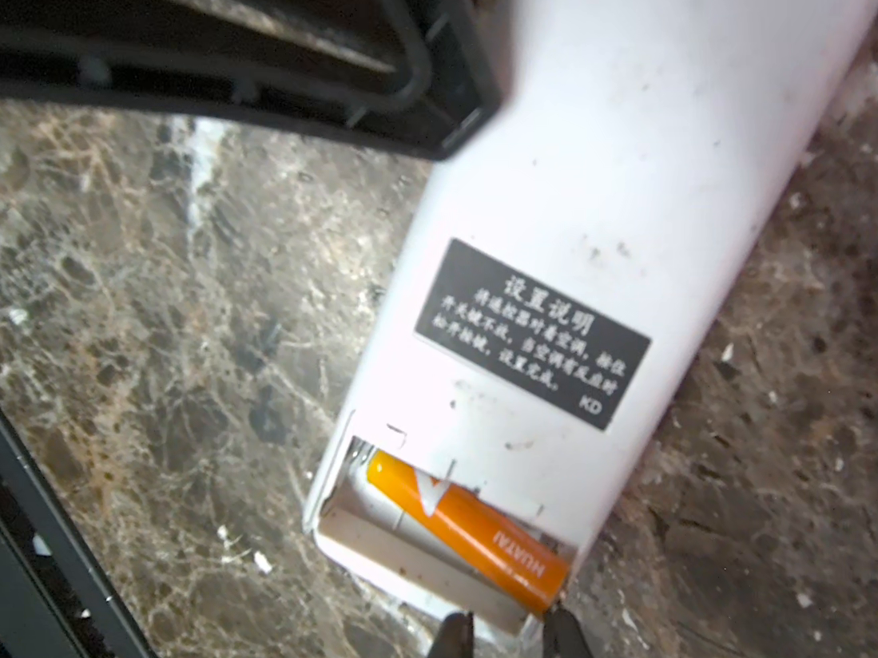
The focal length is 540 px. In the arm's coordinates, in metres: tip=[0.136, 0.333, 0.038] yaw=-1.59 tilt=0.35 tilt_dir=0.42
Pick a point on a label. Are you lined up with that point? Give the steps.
Label: at (518, 328)
Spot straight below the gripper: (503, 614)
Offset right in the image ~ 0.003 m
Offset up in the image ~ 0.051 m
Image right, in the arm's axes = (cos(yaw), sin(yaw)) = (cos(-1.59), sin(-1.59)) = (-0.019, -1.000)
Image up, in the arm's axes = (-sin(yaw), cos(yaw)) = (1.000, -0.019)
Move = offset right * image right + offset up * image up = 0.003 * (-0.019, -1.000) + 0.051 * (1.000, -0.019) = (0.051, -0.004) m
Target = tip + move = (0.136, 0.333) + (0.051, -0.004) = (0.187, 0.329) m
Length of the move = sqrt(0.051**2 + (-0.004)**2) = 0.051 m
Lined up (within 0.02 m)? 0.051 >= 0.02, so no
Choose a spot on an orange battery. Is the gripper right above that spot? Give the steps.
Orange battery: at (506, 554)
Spot straight below the gripper: (503, 614)
Offset right in the image ~ 0.002 m
Offset up in the image ~ 0.013 m
Image right, in the arm's axes = (cos(yaw), sin(yaw)) = (cos(-1.59), sin(-1.59)) = (-0.019, -1.000)
Image up, in the arm's axes = (-sin(yaw), cos(yaw)) = (1.000, -0.019)
Move = offset right * image right + offset up * image up = 0.002 * (-0.019, -1.000) + 0.013 * (1.000, -0.019) = (0.013, -0.002) m
Target = tip + move = (0.136, 0.333) + (0.013, -0.002) = (0.149, 0.331) m
Length of the move = sqrt(0.013**2 + (-0.002)**2) = 0.013 m
Lined up (within 0.02 m)? 0.013 < 0.02, so yes
